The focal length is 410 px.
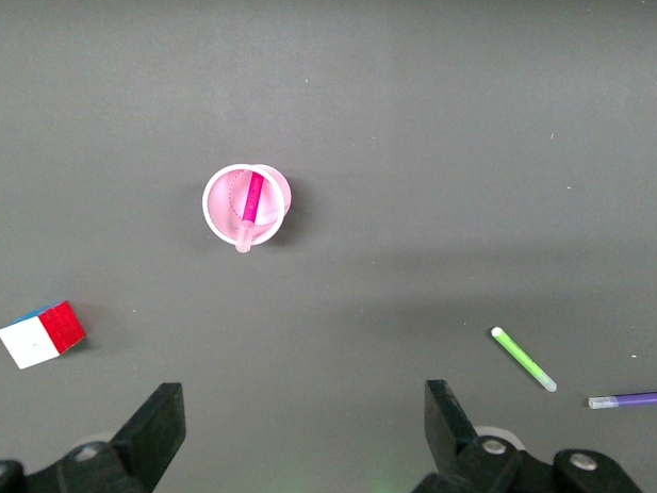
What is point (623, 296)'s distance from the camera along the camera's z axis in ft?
1.87

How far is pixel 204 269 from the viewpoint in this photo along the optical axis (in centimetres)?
57.2

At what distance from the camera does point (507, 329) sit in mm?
583

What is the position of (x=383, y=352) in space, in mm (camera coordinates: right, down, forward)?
(80, 154, 595)

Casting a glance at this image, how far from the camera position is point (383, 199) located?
1.790ft

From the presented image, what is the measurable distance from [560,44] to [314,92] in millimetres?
305

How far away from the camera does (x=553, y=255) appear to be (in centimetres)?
55.8

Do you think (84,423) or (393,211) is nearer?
(393,211)

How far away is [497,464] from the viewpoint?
0.317 ft

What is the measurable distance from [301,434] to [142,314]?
29.9cm

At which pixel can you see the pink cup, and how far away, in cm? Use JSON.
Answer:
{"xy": [214, 212], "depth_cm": 47.5}

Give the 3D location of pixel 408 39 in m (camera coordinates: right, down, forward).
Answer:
(0.097, -0.251, 0.502)

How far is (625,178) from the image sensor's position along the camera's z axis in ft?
1.75

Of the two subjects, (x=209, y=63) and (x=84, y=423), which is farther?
(x=84, y=423)

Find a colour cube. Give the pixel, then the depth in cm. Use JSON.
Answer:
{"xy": [40, 333], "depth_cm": 53.3}

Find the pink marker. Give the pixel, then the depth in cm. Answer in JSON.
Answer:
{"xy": [252, 200], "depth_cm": 48.5}

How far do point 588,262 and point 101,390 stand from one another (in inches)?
28.68

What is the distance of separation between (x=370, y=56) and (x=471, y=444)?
491 millimetres

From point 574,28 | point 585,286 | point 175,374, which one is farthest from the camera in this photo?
point 175,374

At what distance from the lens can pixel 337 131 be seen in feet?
1.73
